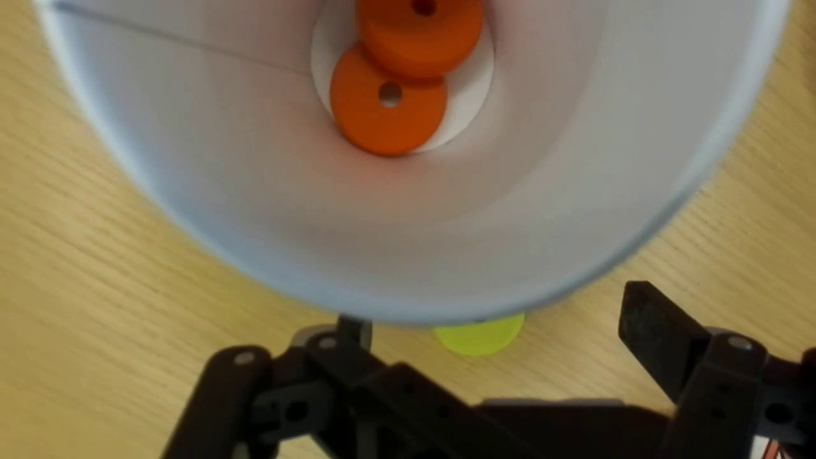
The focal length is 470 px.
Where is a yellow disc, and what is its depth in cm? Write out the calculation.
Pixel: (482, 338)
Edges: (444, 344), (519, 331)
Size in the image = sqrt((519 - 444)^2 + (344 - 331)^2) = 76 px
Actual size: about 2.8 cm
Depth = focal length * actual size / size in the image = 470 * 2.8 / 76 = 17.3 cm
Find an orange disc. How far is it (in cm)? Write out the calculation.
Pixel: (421, 34)
Edges: (361, 38), (478, 38)
Size in the image = 478 - 361 = 117 px
Actual size: about 3.3 cm
Depth = focal length * actual size / size in the image = 470 * 3.3 / 117 = 13.3 cm
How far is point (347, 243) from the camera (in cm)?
7.8
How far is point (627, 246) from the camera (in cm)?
6.4
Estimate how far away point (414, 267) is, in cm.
7.5
